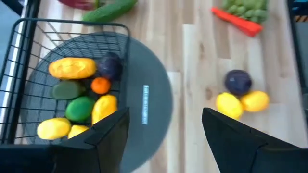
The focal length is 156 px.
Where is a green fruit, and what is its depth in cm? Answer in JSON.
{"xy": [79, 108], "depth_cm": 34.0}
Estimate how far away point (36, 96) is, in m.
0.383
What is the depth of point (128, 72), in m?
0.407
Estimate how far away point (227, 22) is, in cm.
44.9
